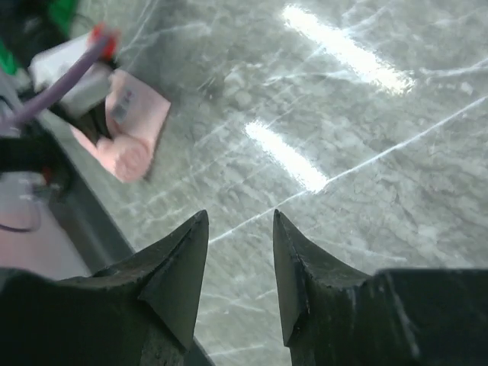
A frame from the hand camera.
Prompt: How far the fingers are from the small white tag at x=119, y=112? Roughly is fine. Write numbers in words.
Response: Thirty-five centimetres.

